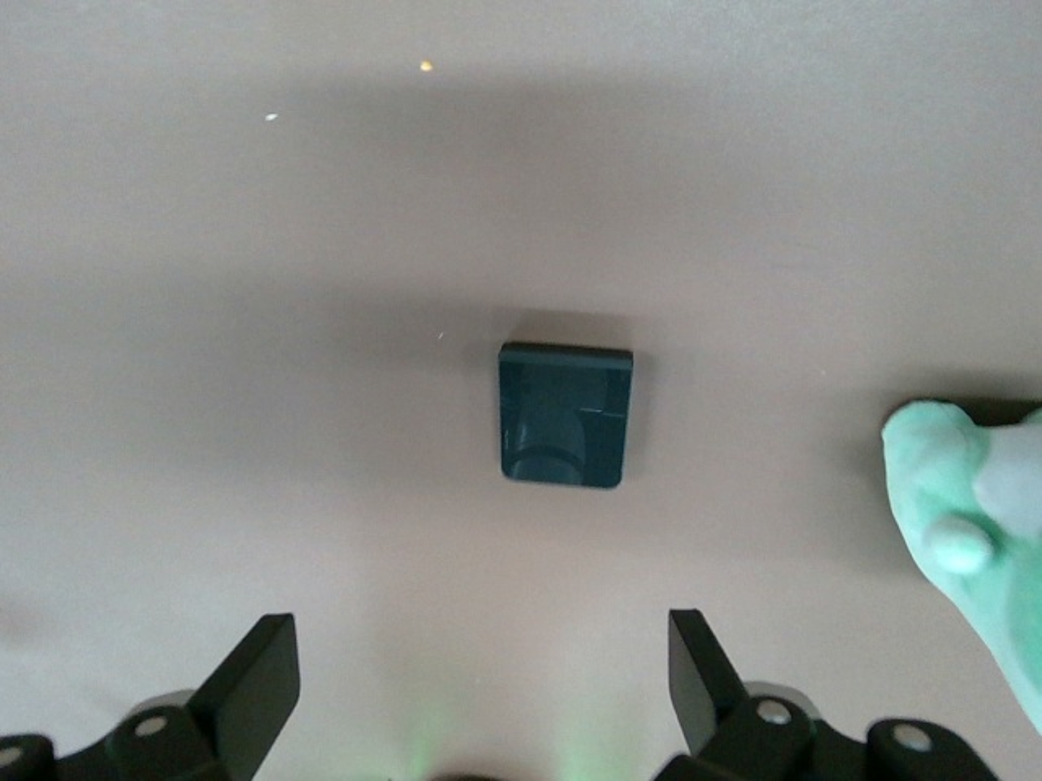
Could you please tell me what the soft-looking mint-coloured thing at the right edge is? It looks like a plush toy, only partly in view.
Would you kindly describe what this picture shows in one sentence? Two black gripper fingers reach in from the bottom of the view over a plain pale surface, with a small dark, glossy, squarish object in the middle and part of a mint-green plush toy at the right.
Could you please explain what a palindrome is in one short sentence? A palindrome is a word or phrase that reads the same forwards and backwards.
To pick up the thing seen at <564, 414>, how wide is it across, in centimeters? The width of the thing seen at <564, 414> is 6.9 centimeters.
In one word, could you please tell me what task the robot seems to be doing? Grasping
